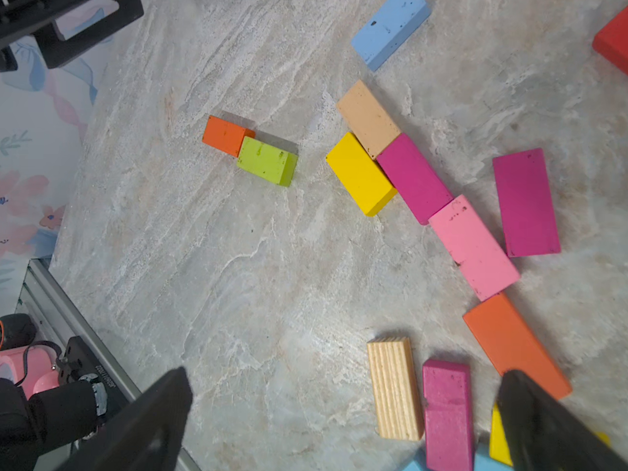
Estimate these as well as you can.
Before I pick it up, is the plain wooden block at <398, 411> wider than 1 cm? True or false? true
Check which of the plain wooden block at <398, 411> and the orange block at <512, 346> is farther from the camera. the plain wooden block
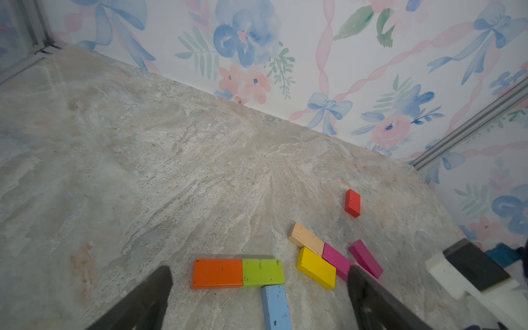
Check which of the plain wood block at <301, 236> and the blue block at <277, 311> is farther from the camera. the plain wood block
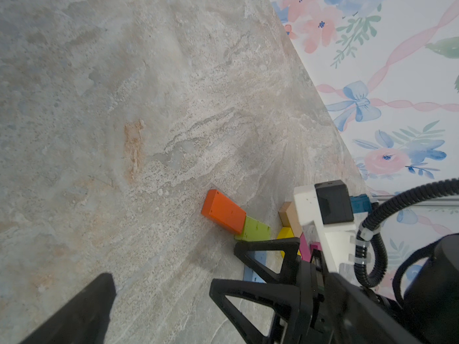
Check which of the orange block at <222, 210> and the lime-green block at <256, 231> is farther from the camera. the lime-green block
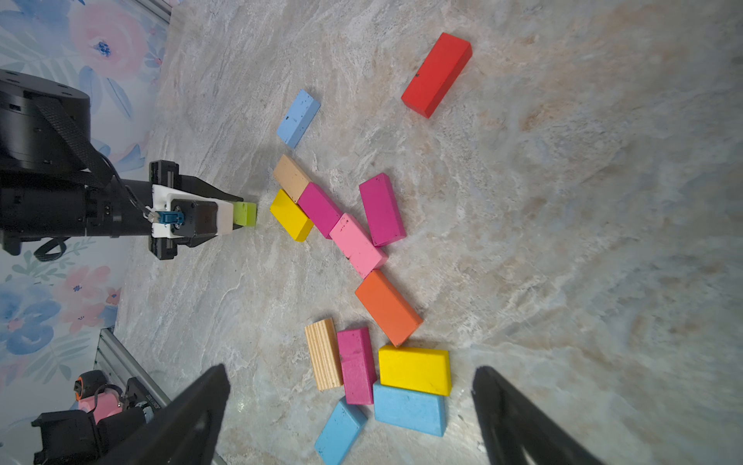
Check which of the light-blue block at <303, 110> and the plain wooden block at <321, 331> is farther from the camera. the light-blue block
